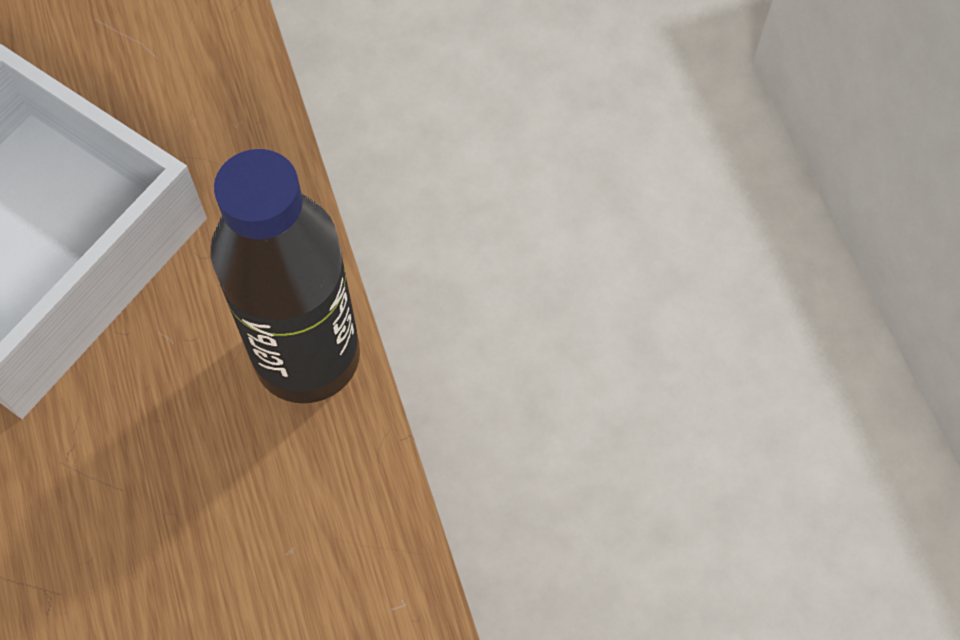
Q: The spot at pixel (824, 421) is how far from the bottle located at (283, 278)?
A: 1149mm
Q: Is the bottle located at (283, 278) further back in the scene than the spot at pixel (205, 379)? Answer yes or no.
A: no
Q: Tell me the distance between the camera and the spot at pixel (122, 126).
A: 584mm
